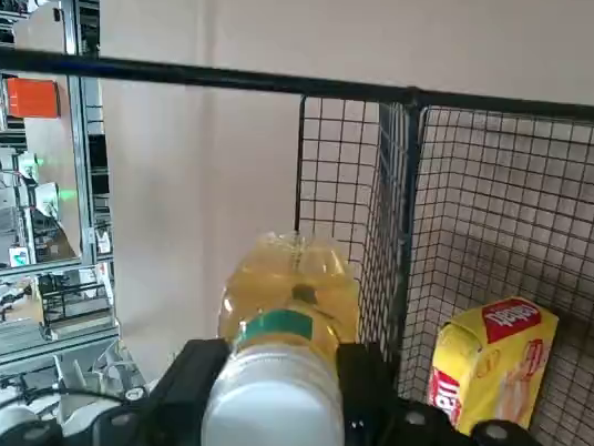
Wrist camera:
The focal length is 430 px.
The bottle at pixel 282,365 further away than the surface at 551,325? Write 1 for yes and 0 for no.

0

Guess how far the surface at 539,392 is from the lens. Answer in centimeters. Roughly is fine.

32 centimeters.

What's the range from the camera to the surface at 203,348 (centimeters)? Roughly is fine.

13 centimeters.

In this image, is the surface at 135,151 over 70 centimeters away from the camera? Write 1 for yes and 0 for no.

1

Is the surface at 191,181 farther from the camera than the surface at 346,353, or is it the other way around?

The surface at 191,181.

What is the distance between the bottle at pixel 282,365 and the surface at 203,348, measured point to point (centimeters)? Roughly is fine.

4 centimeters.

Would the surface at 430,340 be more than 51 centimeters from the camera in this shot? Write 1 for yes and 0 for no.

0

